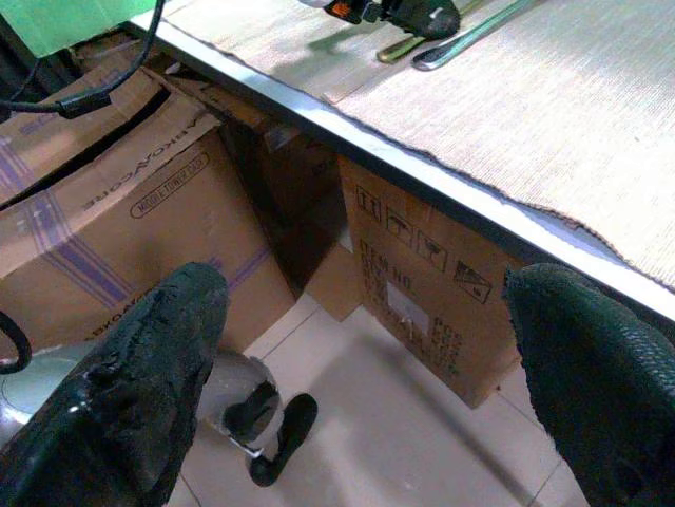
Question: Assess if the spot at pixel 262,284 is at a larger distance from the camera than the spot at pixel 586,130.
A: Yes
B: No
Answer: A

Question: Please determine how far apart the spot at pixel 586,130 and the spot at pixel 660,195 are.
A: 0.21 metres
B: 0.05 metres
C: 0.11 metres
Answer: B

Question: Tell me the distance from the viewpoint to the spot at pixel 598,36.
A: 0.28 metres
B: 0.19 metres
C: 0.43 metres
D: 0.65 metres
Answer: A

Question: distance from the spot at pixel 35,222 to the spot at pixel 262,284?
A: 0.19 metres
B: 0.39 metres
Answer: B

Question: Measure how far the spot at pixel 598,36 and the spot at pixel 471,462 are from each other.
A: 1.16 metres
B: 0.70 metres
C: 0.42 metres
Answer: B

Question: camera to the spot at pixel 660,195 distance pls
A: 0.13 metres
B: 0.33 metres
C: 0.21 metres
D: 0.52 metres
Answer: C

